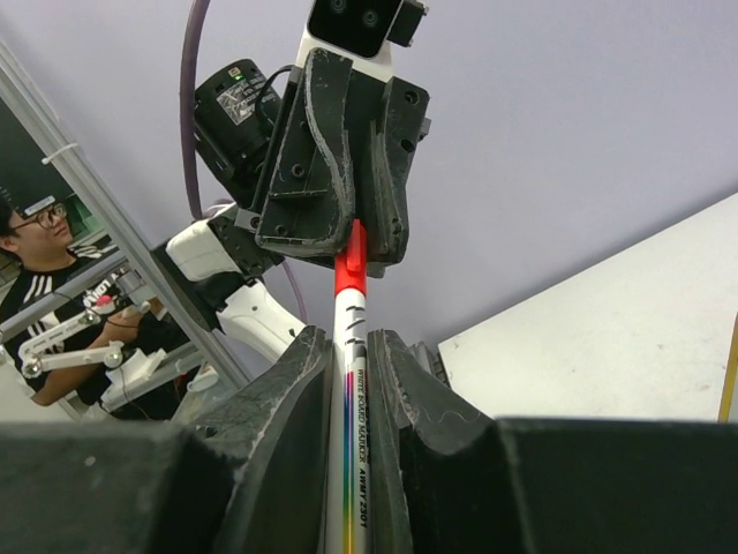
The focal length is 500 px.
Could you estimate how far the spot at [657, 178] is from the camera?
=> Around 74.9 centimetres
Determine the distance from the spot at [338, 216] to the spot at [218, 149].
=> Around 17.9 centimetres
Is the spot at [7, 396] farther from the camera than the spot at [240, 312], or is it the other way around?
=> The spot at [7, 396]
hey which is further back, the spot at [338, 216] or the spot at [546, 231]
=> The spot at [546, 231]
